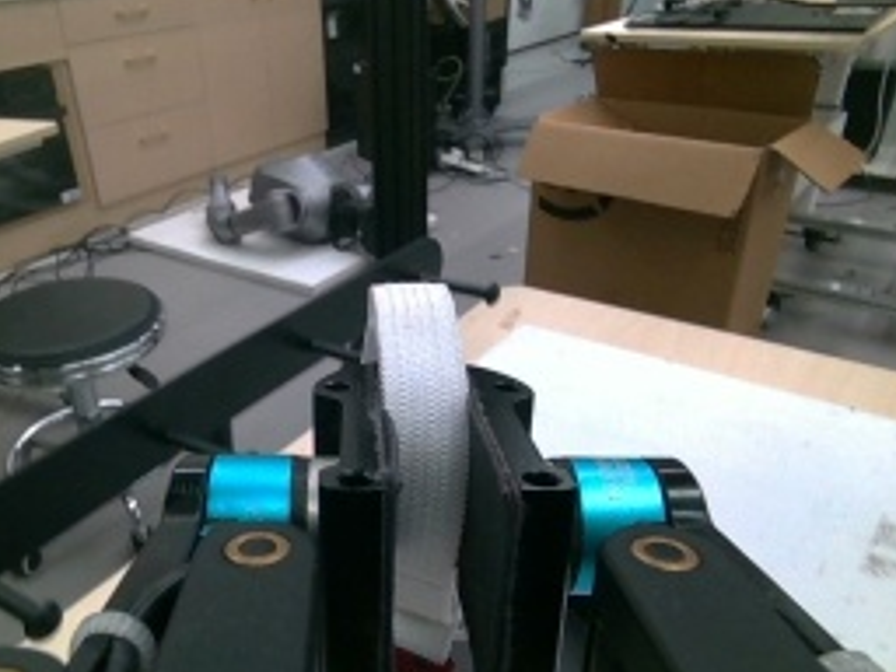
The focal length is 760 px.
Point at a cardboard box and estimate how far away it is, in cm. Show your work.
Position in the image: (659, 162)
Opposite edges: (525, 144), (789, 197)
Size in pixels = sqrt((789 - 525)^2 + (197 - 144)^2) = 269 px
Actual size ≈ 59.0 cm
Depth = focal length * actual size / size in pixels = 760 * 59.0 / 269 = 166.7 cm
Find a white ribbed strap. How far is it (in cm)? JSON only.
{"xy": [411, 344], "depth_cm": 9.5}
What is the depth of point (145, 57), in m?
2.776
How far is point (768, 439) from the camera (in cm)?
51.0
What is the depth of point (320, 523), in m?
0.076
